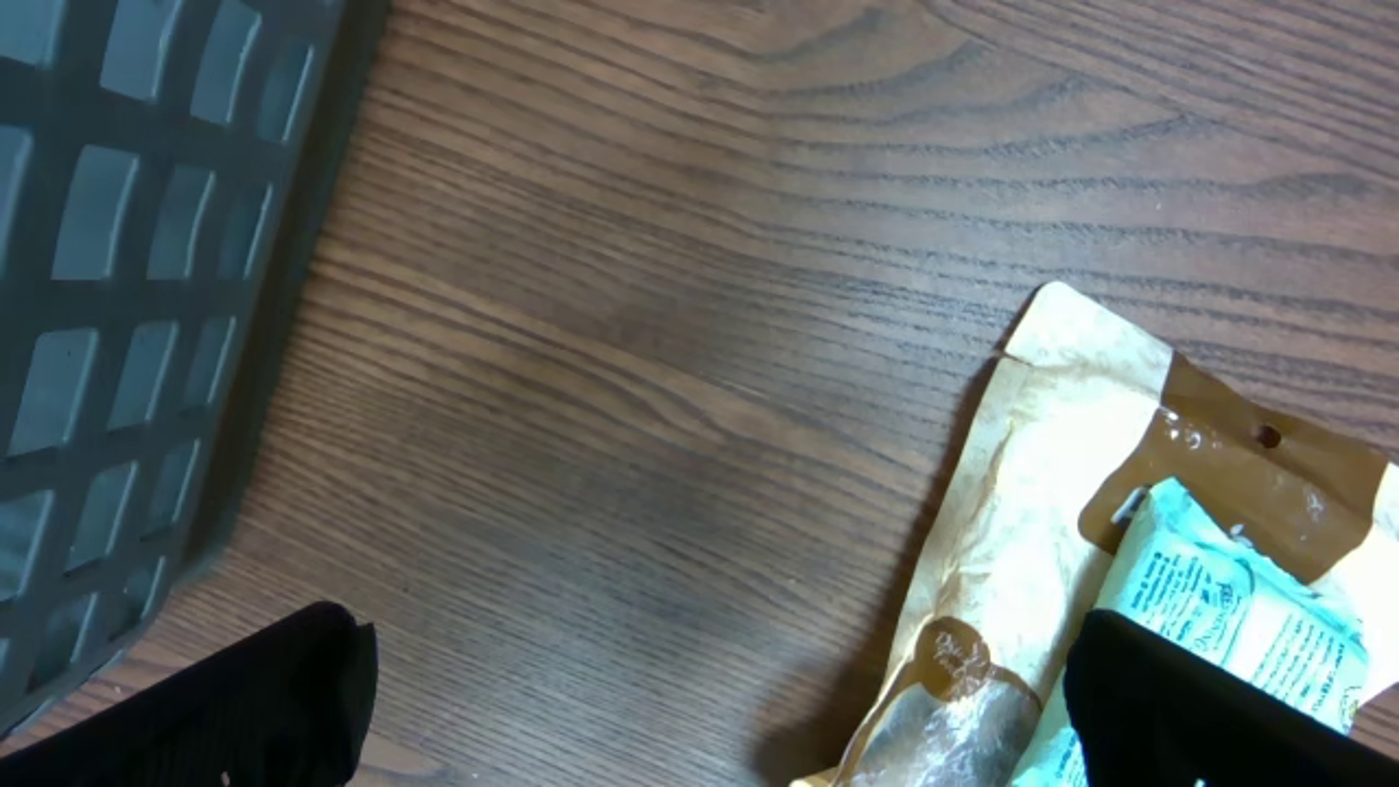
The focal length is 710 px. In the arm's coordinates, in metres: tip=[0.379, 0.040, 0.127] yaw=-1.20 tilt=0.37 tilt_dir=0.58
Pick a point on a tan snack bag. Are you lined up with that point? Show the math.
Tan snack bag: at (1104, 418)
Spot straight below the gripper: (735, 457)
Gap right in the picture ≈ 0.108 m
Gap up in the picture ≈ 0.017 m
Picture right, in the arm's axes = (cos(yaw), sin(yaw)) = (cos(-1.20), sin(-1.20)) = (0.362, -0.932)
Picture up, in the arm's axes = (-sin(yaw), cos(yaw)) = (0.932, 0.362)
Move = gap right × picture right + gap up × picture up = 0.108 × (0.362, -0.932) + 0.017 × (0.932, 0.362) = (0.055, -0.095) m
Target = tip + move = (0.379, 0.040) + (0.055, -0.095) = (0.434, -0.055) m
Length of the move = √(0.055² + (-0.095)²) = 0.110 m
Lined up (within 0.02 m)? 0.110 ≥ 0.02, so no
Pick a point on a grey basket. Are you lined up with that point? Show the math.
Grey basket: at (162, 101)
Spot straight below the gripper: (735, 457)
Gap right in the picture ≈ -0.113 m
Gap up in the picture ≈ 0.087 m
Picture right, in the arm's axes = (cos(yaw), sin(yaw)) = (cos(-1.20), sin(-1.20)) = (0.362, -0.932)
Picture up, in the arm's axes = (-sin(yaw), cos(yaw)) = (0.932, 0.362)
Move = gap right × picture right + gap up × picture up = -0.113 × (0.362, -0.932) + 0.087 × (0.932, 0.362) = (0.040, 0.137) m
Target = tip + move = (0.379, 0.040) + (0.040, 0.137) = (0.419, 0.177) m
Length of the move = √(0.040² + 0.137²) = 0.143 m
Lined up (within 0.02 m)? 0.143 ≥ 0.02, so no
